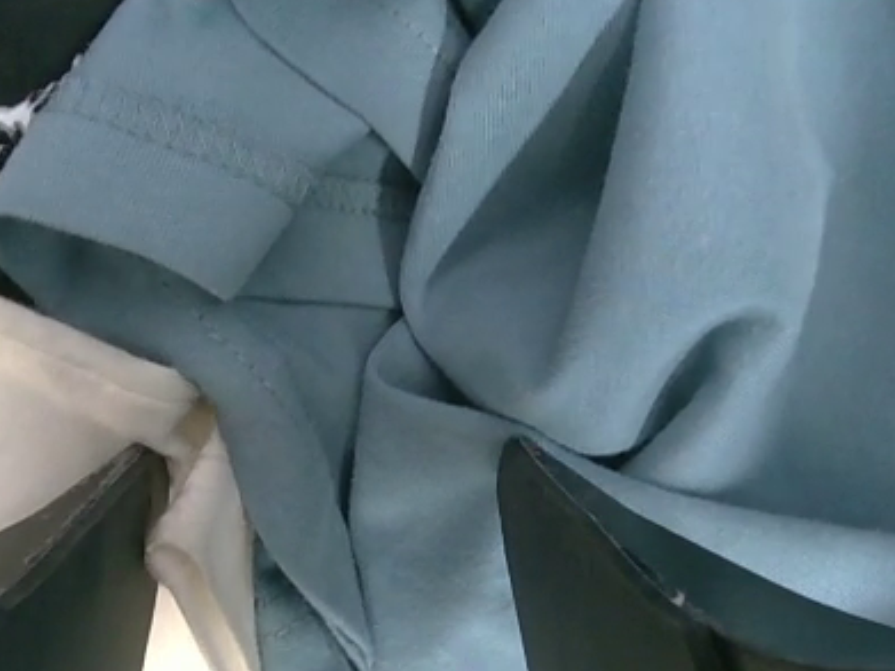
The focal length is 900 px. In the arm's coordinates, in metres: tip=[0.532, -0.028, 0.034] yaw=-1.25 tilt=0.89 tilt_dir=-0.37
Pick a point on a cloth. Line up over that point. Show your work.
Cloth: pixel (527, 115)
Spot straight below the gripper: (325, 458)
Error right in the image ≈ 0.029 m
Error up in the image ≈ 0.056 m
Image right, in the arm's axes = (cos(yaw), sin(yaw)) = (cos(-1.25), sin(-1.25)) = (0.315, -0.949)
Image up, in the arm's axes = (-sin(yaw), cos(yaw)) = (0.949, 0.315)
Move = error right · image right + error up · image up = 0.029 · (0.315, -0.949) + 0.056 · (0.949, 0.315) = (0.062, -0.010) m
Target = tip + move = (0.532, -0.028) + (0.062, -0.010) = (0.594, -0.038) m
Distance to move = √(0.062² + (-0.010)²) = 0.063 m
Lined up to begin with (within 0.02 m)? 0.063 ≥ 0.02, so no
